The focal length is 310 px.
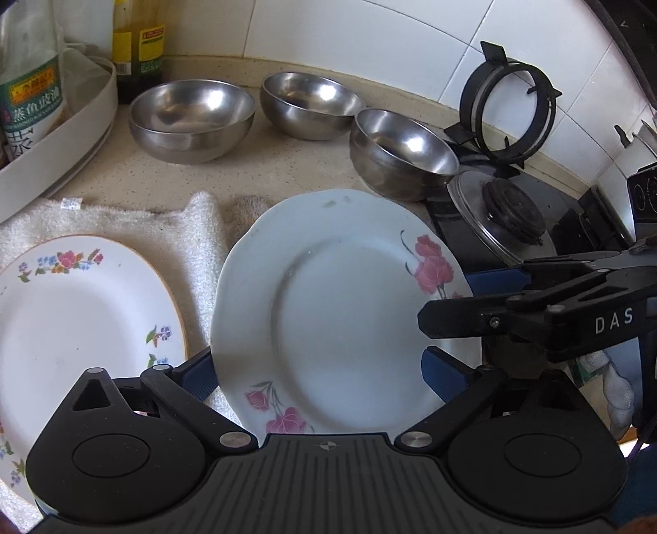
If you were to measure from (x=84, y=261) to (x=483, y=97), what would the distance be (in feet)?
1.697

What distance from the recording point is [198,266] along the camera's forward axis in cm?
17.4

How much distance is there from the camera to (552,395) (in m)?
0.073

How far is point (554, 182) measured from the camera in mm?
597

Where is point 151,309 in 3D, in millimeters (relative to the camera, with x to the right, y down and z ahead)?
(-100, 18, 154)

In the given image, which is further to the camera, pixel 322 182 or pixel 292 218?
pixel 322 182

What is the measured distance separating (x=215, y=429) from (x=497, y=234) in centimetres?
34.3

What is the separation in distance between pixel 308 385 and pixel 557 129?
756 millimetres

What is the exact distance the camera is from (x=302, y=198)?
16.9cm

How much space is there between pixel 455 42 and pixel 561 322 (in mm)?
483

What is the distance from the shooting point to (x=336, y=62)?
14.59 inches

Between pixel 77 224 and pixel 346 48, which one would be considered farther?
pixel 346 48

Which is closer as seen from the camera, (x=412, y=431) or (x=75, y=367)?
(x=412, y=431)

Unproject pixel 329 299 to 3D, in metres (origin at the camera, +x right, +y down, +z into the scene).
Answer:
(0.001, 0.012, 0.169)

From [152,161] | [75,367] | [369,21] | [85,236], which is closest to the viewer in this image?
[75,367]

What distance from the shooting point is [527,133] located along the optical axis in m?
0.470

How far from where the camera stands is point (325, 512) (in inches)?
1.58

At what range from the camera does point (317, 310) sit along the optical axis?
16.4 centimetres

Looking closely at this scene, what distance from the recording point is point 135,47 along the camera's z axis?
221 millimetres

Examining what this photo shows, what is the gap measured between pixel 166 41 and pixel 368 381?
18.37 inches

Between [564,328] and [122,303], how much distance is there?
218mm

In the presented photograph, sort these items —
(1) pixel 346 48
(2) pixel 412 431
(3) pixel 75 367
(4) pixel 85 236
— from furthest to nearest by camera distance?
(1) pixel 346 48 > (4) pixel 85 236 > (3) pixel 75 367 > (2) pixel 412 431

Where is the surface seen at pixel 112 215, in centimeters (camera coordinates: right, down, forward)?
(-16.4, -4.8, 19.0)
